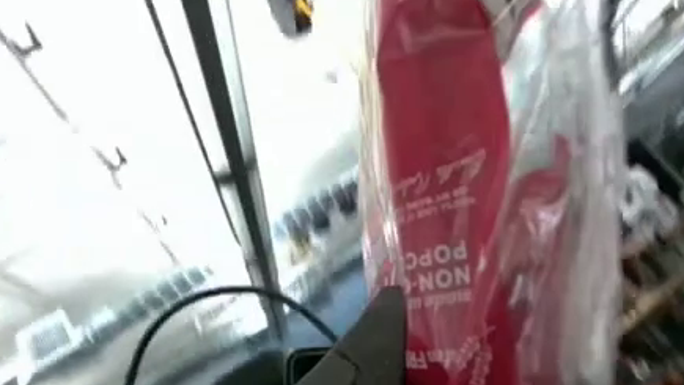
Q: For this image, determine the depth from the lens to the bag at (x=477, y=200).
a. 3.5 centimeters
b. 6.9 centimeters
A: b
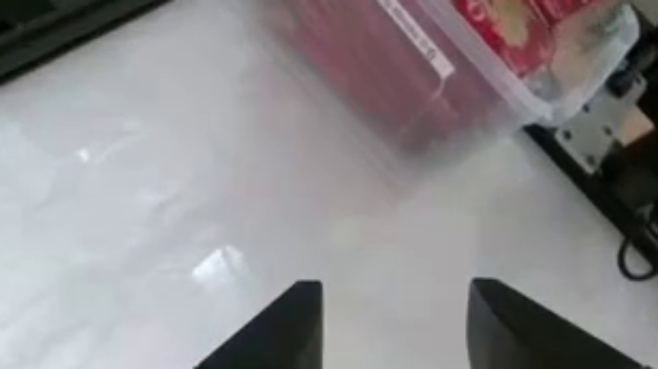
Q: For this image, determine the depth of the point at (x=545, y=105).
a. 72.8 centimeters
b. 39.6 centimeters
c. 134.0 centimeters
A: b
